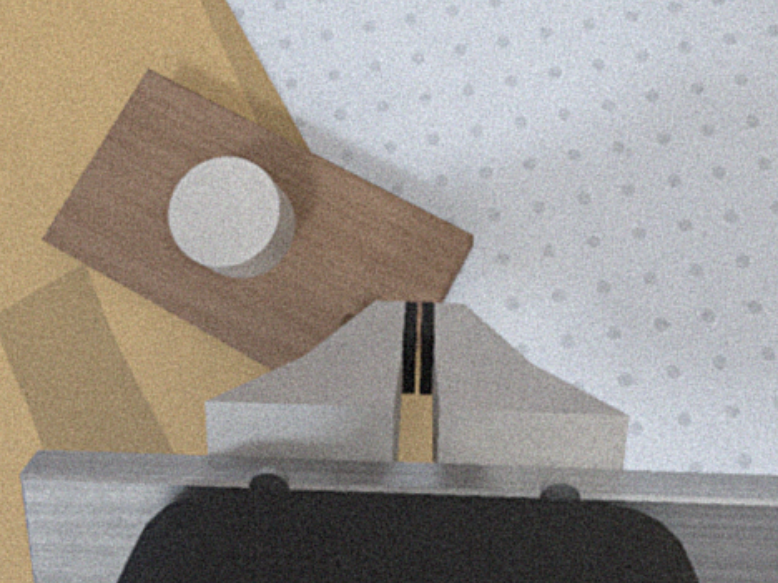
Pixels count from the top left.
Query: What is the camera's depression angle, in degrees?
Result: Roughly 81 degrees
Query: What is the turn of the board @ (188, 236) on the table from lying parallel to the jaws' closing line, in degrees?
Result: Roughly 27 degrees
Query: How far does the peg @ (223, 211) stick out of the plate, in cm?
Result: Roughly 1.9 centimeters
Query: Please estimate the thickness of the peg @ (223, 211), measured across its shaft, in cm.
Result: Roughly 2.8 centimeters
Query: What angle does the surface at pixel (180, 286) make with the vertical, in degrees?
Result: Roughly 90 degrees
